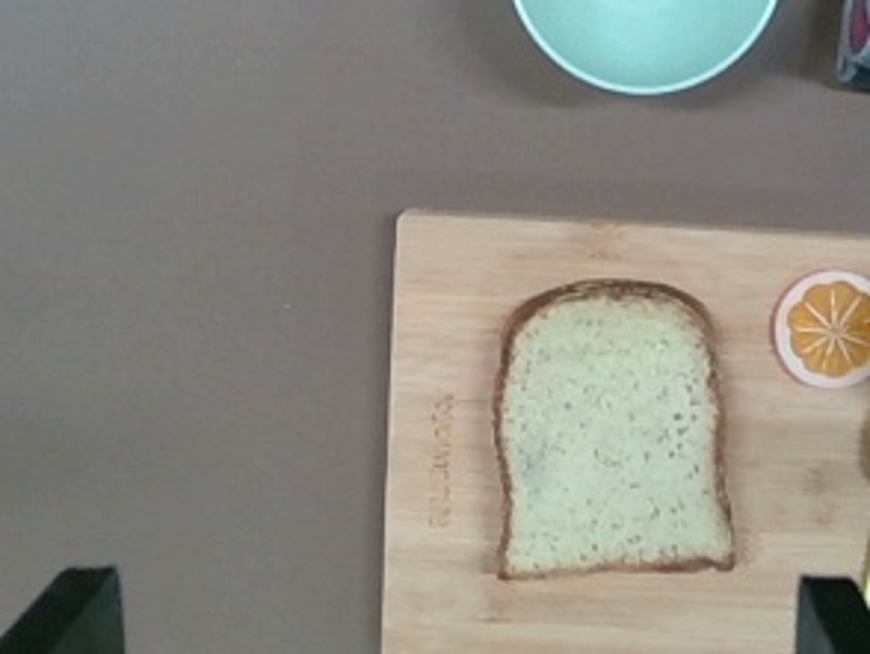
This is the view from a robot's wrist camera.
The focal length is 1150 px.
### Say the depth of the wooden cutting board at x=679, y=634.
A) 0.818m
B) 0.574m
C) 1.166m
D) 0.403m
B)

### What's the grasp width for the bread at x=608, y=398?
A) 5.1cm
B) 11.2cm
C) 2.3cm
B)

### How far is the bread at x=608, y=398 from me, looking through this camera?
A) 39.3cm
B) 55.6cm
B)

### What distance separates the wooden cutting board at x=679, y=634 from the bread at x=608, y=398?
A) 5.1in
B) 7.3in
A)

